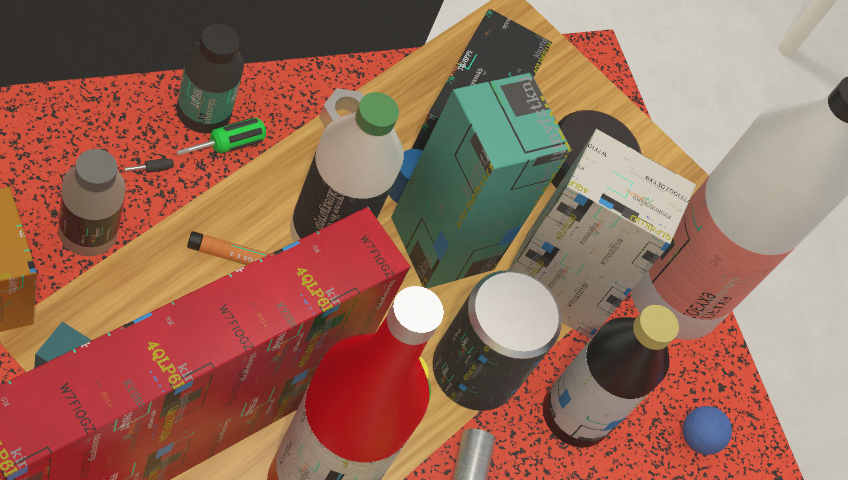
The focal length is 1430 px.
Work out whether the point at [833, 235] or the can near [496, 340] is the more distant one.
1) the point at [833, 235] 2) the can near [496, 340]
1
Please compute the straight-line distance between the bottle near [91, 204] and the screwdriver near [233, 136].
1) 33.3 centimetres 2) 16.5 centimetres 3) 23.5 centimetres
2
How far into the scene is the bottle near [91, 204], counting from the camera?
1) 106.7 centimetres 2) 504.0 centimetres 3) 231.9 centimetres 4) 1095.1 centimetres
1
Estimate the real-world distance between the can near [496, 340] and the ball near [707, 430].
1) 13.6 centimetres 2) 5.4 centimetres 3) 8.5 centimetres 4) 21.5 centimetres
4
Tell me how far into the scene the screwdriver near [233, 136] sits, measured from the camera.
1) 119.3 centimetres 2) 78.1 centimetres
1
